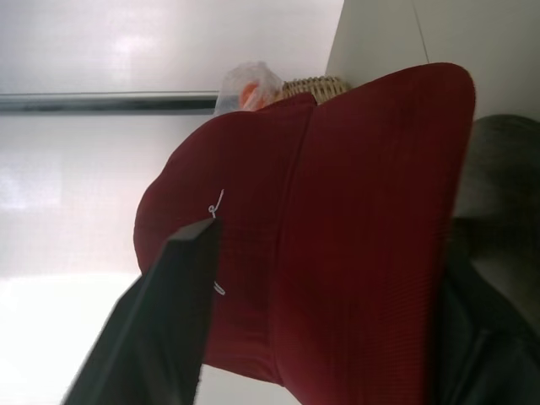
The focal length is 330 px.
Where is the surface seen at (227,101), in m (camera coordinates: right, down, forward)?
(-0.078, -0.186, 0.607)

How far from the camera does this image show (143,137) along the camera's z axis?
85.1cm

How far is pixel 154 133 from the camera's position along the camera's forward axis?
853mm

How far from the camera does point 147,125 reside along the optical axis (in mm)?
852

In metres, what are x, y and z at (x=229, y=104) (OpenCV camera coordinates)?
(-0.074, -0.183, 0.613)

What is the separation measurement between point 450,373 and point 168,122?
879mm

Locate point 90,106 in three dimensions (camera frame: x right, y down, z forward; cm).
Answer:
(-45.8, -24.8, 84.4)

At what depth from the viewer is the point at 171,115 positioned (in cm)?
85.6

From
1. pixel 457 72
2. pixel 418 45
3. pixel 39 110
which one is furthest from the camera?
pixel 39 110

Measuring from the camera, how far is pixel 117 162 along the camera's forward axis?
844mm

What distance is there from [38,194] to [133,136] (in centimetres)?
27.6

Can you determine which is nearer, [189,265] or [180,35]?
[189,265]

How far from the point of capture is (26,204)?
818 millimetres

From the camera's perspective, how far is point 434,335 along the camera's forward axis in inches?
2.70

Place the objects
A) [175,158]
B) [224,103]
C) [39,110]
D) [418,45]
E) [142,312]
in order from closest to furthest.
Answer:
[142,312]
[175,158]
[418,45]
[224,103]
[39,110]

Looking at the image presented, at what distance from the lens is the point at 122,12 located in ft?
2.21

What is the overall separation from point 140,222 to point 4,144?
89.2 centimetres

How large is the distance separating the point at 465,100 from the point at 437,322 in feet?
0.17

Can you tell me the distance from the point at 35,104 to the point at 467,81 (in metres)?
1.01

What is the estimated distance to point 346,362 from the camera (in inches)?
3.38

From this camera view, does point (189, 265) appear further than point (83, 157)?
No

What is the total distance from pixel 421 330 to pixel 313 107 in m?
0.12

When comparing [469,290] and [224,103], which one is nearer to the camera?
[469,290]
